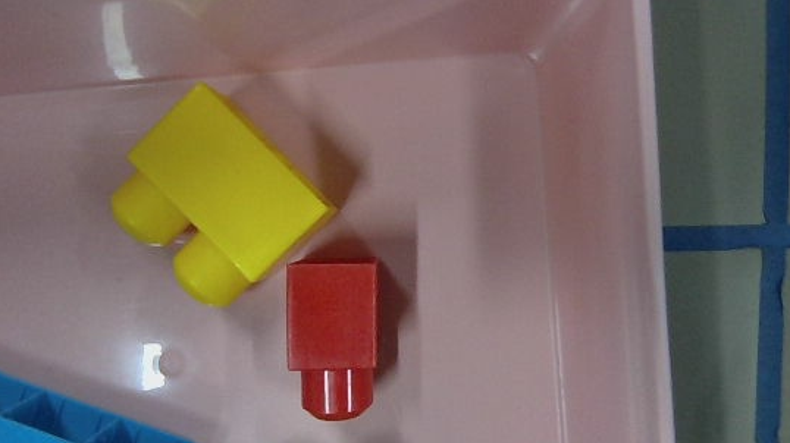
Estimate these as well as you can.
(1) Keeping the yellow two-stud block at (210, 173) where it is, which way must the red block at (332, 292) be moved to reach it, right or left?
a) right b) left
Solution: b)
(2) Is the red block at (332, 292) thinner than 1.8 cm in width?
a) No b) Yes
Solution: a)
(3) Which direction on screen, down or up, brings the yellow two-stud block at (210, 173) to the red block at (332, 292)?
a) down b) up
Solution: a)
